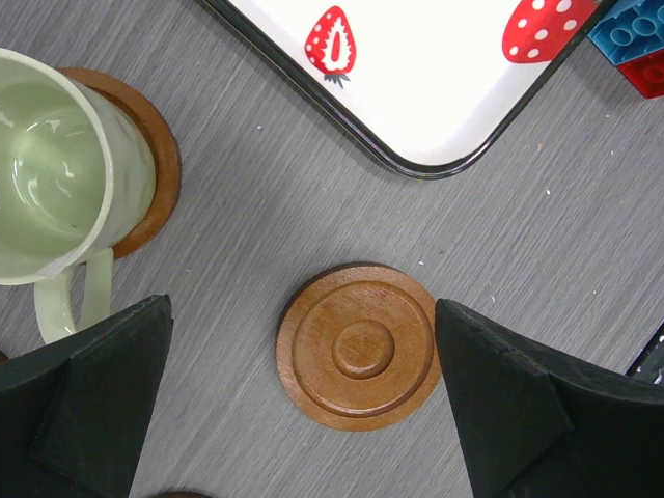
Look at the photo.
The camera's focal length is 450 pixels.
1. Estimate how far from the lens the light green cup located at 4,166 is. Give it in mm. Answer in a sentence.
The estimated depth of the light green cup located at 4,166 from the camera is 228mm.
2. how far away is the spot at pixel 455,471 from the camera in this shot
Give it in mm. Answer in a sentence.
The range from the camera to the spot at pixel 455,471 is 316mm.
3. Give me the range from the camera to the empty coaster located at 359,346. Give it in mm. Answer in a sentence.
From the lens, the empty coaster located at 359,346 is about 286mm away.
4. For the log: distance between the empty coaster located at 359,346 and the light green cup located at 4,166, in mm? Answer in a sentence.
The direct distance between the empty coaster located at 359,346 and the light green cup located at 4,166 works out to 226mm.
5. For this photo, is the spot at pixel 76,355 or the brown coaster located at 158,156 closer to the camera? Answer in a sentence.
Comparing the spot at pixel 76,355 with the brown coaster located at 158,156, the nearer to the camera is the spot at pixel 76,355.
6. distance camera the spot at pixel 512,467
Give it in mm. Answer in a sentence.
The camera depth at the spot at pixel 512,467 is 95mm.
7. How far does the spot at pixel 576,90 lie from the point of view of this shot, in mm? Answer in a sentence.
By my estimate, the spot at pixel 576,90 is 291mm from the camera.
